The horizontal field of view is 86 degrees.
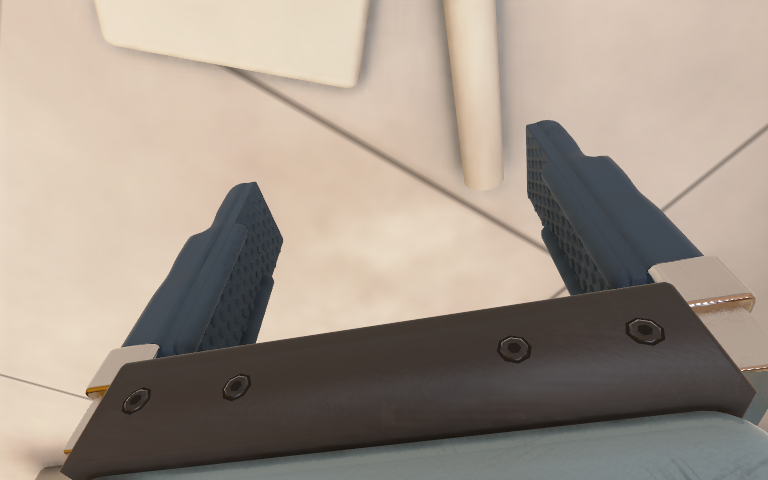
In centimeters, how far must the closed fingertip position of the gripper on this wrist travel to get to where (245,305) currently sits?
6.5

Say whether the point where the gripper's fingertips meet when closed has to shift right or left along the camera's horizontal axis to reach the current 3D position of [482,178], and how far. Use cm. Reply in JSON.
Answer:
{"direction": "right", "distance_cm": 5.0}

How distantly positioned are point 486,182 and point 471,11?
8.4cm

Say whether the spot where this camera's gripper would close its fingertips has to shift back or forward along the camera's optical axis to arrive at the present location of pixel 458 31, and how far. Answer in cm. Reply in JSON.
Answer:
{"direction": "forward", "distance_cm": 2.8}

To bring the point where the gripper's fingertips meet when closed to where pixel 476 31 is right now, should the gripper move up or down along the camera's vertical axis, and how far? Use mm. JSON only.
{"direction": "up", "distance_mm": 70}

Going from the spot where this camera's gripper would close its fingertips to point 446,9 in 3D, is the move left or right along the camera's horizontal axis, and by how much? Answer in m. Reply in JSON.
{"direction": "right", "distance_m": 0.024}

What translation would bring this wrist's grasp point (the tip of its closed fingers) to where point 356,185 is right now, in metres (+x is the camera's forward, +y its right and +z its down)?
(0.098, -0.020, -0.014)

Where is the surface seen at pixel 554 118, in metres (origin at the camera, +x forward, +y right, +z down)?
(0.225, 0.092, -0.066)

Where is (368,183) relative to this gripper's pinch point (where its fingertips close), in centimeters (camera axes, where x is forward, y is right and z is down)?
(9.7, -1.3, -1.5)

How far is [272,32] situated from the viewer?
187 millimetres

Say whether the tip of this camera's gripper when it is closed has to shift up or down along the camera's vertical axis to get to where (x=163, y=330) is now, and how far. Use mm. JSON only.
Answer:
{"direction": "down", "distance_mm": 40}

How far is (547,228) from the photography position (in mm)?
128

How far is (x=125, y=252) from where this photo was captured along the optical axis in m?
0.282

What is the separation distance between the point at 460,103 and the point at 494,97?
0.053ft

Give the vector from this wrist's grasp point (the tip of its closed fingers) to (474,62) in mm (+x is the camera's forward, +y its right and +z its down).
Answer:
(34, 37, -60)

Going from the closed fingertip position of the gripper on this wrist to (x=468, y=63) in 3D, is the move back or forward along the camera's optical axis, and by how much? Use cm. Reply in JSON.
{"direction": "forward", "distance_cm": 3.5}

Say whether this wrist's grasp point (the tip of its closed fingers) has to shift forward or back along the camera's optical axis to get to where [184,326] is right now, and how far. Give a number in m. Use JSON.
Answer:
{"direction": "back", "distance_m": 0.056}

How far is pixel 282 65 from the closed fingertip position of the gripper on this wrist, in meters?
0.092

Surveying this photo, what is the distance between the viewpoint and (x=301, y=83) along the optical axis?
21.3 centimetres

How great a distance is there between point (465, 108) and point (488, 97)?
0.012 meters
